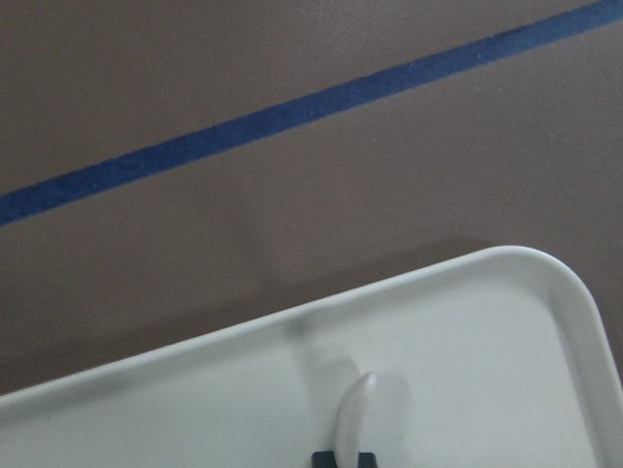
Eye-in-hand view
What's the depth to the point at (111, 330)? Measure in cm. 15 centimetres.
how far away is the point at (301, 65) from the camera in this shot
Measure in cm. 17 centimetres.
i need the depth for the point at (45, 439)
Measure in cm. 15 centimetres.
Compute the norm of the vector from the point at (75, 443) to the point at (45, 439). Measure in cm. 1 centimetre.
Do you think the point at (550, 201) or the point at (75, 443) is closer to the camera? The point at (75, 443).
